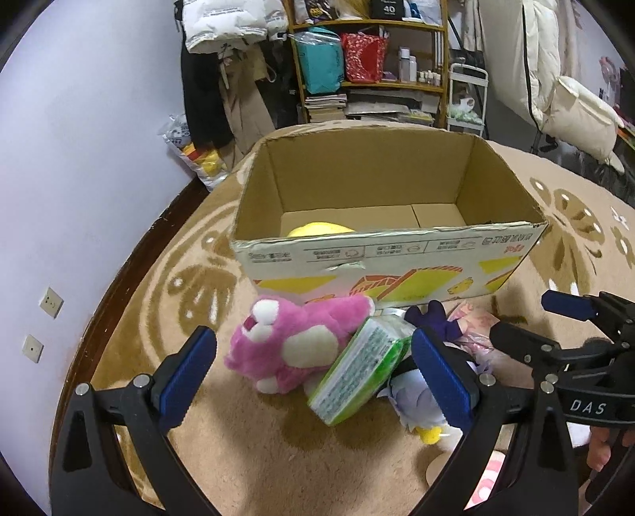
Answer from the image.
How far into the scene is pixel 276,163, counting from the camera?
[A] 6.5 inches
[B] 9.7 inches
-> B
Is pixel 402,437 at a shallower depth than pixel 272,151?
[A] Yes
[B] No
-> A
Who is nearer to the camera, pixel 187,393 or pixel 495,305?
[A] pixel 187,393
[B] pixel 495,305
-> A
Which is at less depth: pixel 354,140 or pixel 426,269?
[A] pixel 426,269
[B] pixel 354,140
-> A
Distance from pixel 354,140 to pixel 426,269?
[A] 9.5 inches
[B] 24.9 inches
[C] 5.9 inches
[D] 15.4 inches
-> C
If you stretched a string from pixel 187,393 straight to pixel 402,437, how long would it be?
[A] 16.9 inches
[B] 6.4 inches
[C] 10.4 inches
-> B
